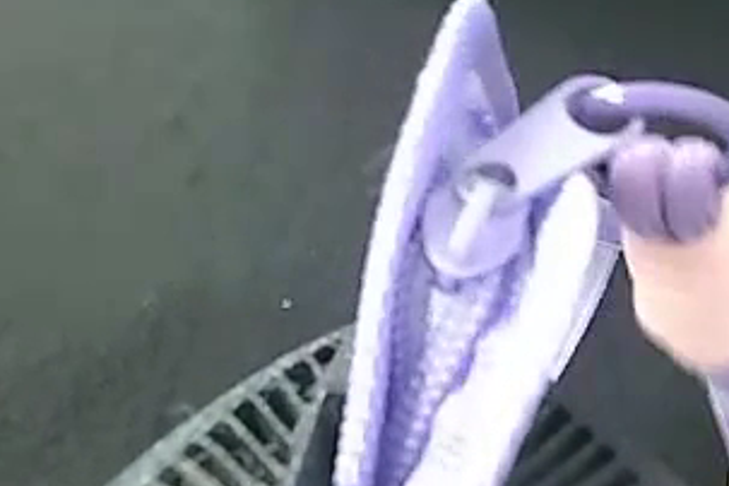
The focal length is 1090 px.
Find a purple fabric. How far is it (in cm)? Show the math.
Pixel: (458, 359)
Endpoints: (350, 377), (527, 426)
Apparent size = sqrt((527 - 350)**2 + (426 - 377)**2) = 184 px
Actual size ~ 1.9 cm
Depth = focal length * actual size / apparent size = 1090 * 1.9 / 184 = 11.3 cm
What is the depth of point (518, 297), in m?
0.12
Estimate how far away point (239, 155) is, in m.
0.49
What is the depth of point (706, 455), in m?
0.35
